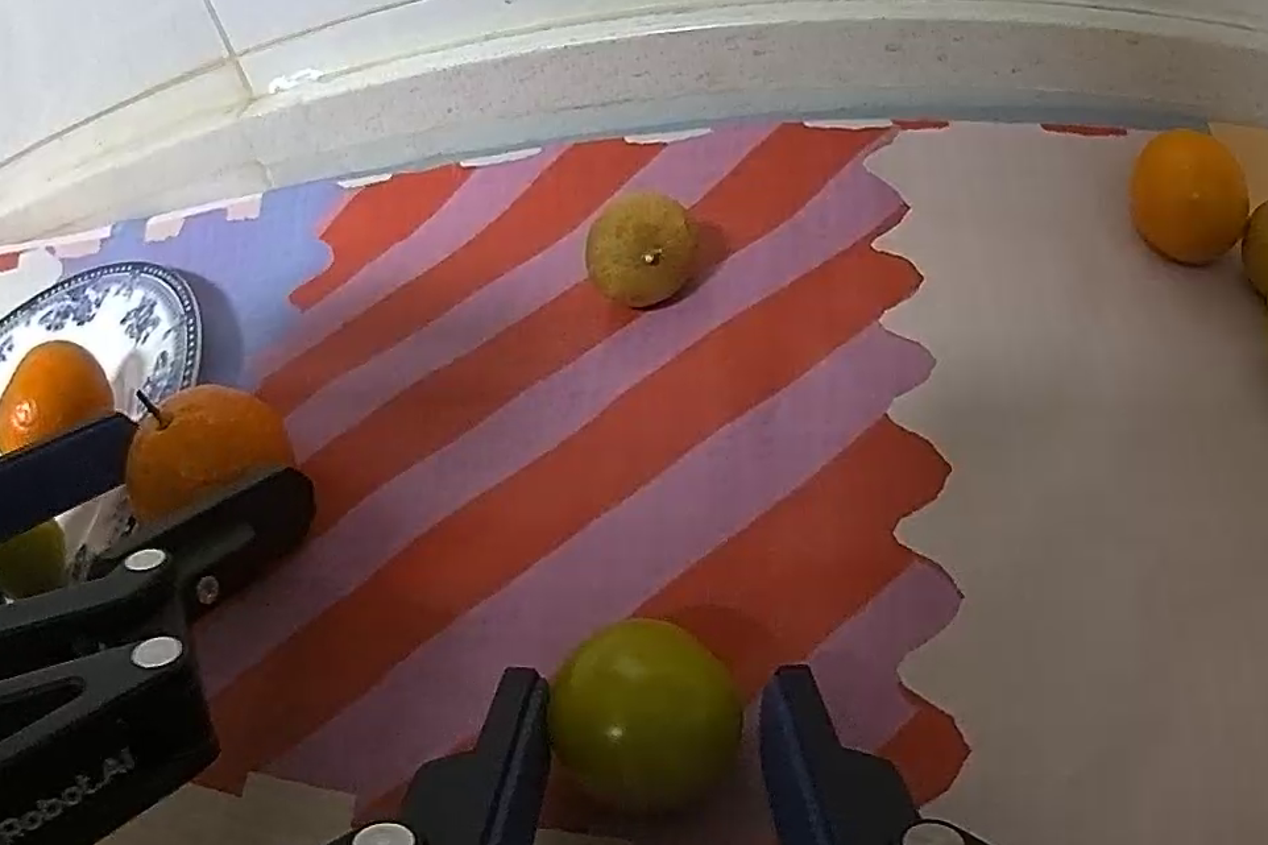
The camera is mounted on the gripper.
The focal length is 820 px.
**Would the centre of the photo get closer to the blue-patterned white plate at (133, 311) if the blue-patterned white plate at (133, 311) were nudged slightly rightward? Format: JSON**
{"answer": "yes"}

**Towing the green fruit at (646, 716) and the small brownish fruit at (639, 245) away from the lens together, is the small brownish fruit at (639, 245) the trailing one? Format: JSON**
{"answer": "no"}

